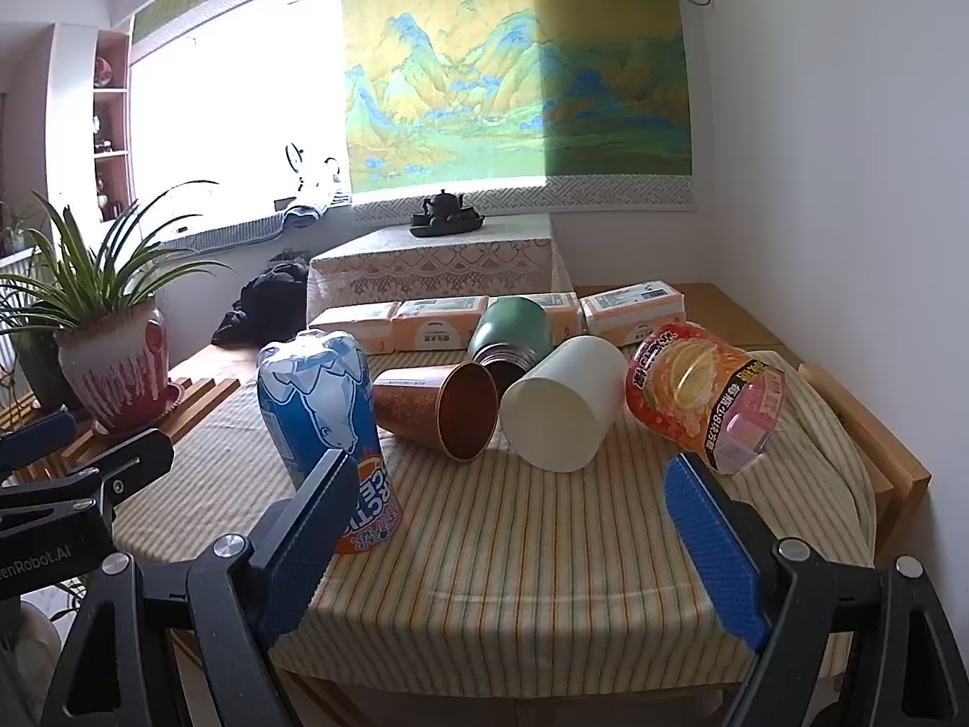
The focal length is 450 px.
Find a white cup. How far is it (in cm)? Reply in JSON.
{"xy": [561, 405], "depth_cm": 28.6}
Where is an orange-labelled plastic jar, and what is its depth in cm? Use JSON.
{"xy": [711, 401], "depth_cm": 25.6}
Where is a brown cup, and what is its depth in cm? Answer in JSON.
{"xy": [440, 410], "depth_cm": 29.6}
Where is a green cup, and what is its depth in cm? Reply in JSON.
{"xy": [512, 332], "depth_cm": 38.3}
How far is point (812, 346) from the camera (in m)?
1.03
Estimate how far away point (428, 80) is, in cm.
160.8
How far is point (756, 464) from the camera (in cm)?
27.3
